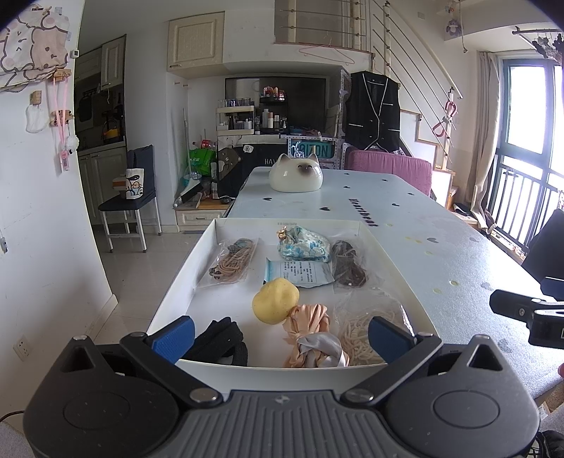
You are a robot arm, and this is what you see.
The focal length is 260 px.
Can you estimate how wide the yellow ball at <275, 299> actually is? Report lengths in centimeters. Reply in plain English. The true width of the yellow ball at <275, 299> is 5.4 cm.
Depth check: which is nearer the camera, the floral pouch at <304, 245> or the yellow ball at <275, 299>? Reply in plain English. Of the floral pouch at <304, 245> and the yellow ball at <275, 299>, the one in front from the camera's view is the yellow ball.
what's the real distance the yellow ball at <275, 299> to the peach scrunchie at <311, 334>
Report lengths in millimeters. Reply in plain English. The distance from the yellow ball at <275, 299> to the peach scrunchie at <311, 334> is 59 mm.
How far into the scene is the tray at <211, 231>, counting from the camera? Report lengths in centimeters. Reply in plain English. The range from the camera to the tray at <211, 231> is 44.6 cm.
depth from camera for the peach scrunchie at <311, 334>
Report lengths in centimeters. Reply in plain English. The range from the camera to the peach scrunchie at <311, 334> is 23.4 cm.
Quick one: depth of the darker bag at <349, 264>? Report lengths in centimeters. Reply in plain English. The camera sees the darker bag at <349, 264> at a depth of 39.6 cm.
